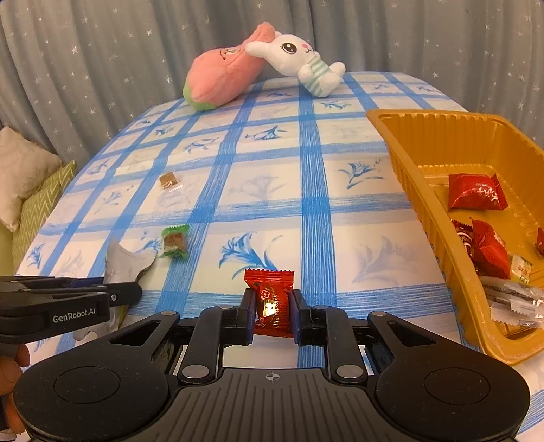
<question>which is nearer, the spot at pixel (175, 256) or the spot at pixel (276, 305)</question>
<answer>spot at pixel (276, 305)</answer>
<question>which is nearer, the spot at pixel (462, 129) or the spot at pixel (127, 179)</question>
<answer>spot at pixel (462, 129)</answer>
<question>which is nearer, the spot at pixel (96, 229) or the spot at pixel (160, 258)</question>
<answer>spot at pixel (160, 258)</answer>
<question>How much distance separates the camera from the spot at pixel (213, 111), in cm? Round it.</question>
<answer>52</answer>
